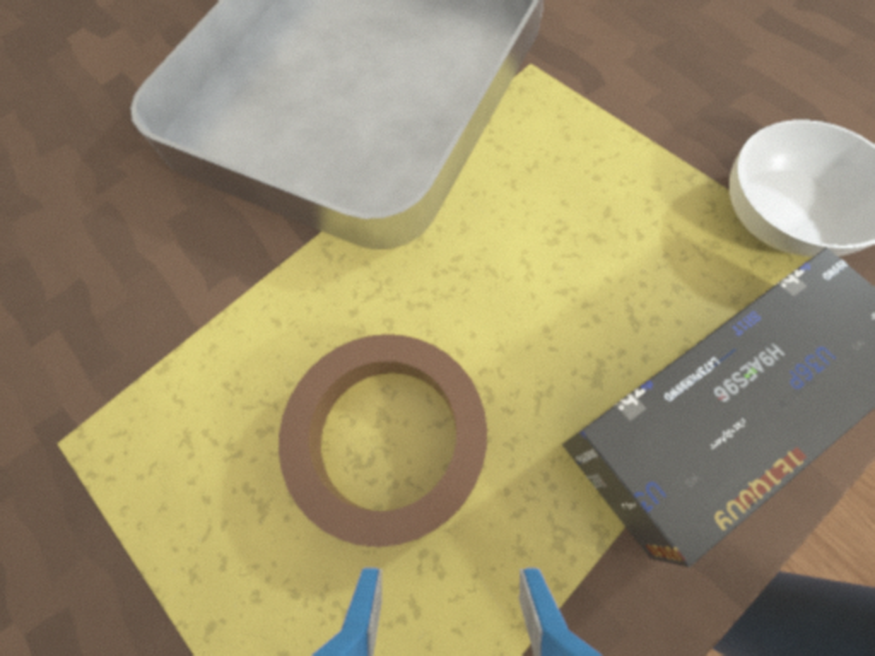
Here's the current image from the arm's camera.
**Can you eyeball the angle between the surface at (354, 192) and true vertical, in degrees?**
90

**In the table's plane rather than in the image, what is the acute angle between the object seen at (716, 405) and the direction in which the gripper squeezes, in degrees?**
35

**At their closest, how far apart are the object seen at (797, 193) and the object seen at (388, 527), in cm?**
19

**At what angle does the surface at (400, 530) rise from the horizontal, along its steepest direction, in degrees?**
0

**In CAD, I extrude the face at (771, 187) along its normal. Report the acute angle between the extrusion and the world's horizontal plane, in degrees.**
90

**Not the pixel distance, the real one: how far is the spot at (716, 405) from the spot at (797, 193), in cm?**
19

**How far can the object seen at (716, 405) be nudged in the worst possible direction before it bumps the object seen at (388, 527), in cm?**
4

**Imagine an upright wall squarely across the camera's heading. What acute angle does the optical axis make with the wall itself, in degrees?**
22

